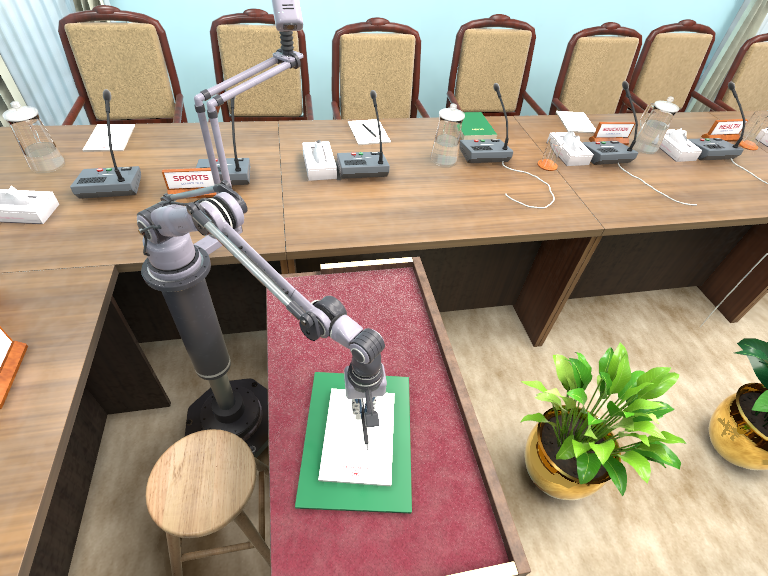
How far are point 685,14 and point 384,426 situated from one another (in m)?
4.00

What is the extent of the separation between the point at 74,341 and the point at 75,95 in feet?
8.29

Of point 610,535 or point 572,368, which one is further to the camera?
point 610,535

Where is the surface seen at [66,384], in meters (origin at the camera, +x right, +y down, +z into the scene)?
(-0.764, 0.232, 1.077)

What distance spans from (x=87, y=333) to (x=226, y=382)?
515 millimetres

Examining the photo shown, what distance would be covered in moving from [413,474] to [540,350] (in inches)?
57.08

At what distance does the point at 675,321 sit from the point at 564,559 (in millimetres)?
1464

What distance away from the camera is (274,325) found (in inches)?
46.57

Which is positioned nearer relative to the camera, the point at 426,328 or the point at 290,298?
the point at 290,298

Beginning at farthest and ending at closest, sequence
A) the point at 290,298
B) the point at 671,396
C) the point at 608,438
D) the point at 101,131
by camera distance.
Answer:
the point at 671,396, the point at 101,131, the point at 608,438, the point at 290,298

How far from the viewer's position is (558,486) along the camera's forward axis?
1568 mm

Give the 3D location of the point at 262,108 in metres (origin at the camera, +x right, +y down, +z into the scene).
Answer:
(-0.667, -0.986, 2.458)

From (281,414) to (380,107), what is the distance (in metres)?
1.97

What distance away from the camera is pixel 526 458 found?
1696 mm

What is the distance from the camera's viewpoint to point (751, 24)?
331.4 centimetres

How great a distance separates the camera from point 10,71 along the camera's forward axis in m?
2.73

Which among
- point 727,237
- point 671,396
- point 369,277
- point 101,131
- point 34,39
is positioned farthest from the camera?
point 34,39

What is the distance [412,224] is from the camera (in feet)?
5.23

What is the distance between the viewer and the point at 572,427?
59.71 inches

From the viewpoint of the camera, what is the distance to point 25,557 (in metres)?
0.84

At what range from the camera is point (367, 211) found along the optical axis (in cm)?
162.9

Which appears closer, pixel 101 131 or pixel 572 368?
pixel 572 368

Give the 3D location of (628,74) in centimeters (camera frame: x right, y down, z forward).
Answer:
(146.0, -127.5, 267.2)
